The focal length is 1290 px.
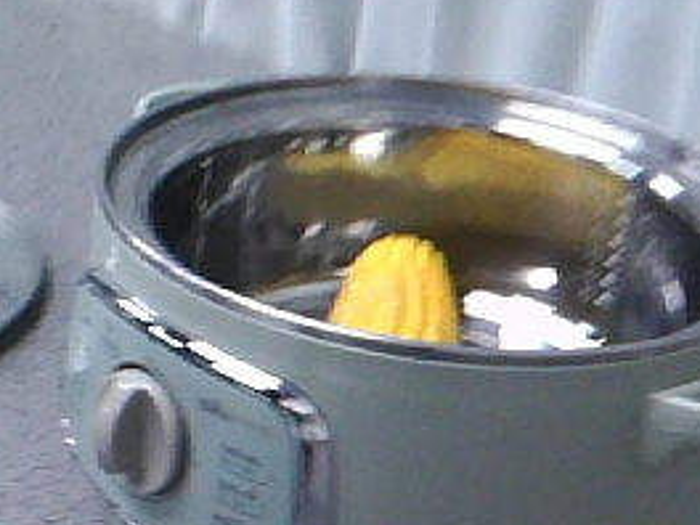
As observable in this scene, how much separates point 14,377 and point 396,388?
0.836ft

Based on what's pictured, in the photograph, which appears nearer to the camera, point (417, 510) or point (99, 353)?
point (417, 510)

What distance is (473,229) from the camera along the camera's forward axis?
1.833ft

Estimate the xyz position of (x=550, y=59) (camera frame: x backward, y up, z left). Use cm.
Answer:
(-82.3, 12.8, -12.7)

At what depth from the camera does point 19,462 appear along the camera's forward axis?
19.88 inches

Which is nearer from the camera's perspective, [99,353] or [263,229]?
[99,353]

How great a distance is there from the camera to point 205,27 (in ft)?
3.35

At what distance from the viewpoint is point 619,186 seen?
0.52 metres

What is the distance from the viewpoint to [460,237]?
0.56 metres

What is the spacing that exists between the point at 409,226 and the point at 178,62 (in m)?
0.44

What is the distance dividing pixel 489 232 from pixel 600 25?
0.27m

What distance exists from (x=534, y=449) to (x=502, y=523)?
0.087 feet

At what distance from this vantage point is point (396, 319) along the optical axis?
0.47m

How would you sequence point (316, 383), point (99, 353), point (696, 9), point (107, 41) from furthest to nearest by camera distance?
point (107, 41) → point (696, 9) → point (99, 353) → point (316, 383)

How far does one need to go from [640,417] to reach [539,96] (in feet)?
0.71

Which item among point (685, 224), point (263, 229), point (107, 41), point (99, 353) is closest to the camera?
point (99, 353)

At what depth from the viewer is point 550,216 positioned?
0.55m

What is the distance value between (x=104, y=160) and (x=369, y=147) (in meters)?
0.15

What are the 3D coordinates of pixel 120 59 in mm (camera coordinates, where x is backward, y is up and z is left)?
(-943, 143, 161)

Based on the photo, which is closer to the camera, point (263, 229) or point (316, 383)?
point (316, 383)

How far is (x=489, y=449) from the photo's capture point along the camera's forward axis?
0.36 m

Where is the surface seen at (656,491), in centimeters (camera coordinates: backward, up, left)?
(-38.4, -6.9, -9.3)

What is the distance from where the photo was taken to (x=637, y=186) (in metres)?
0.52
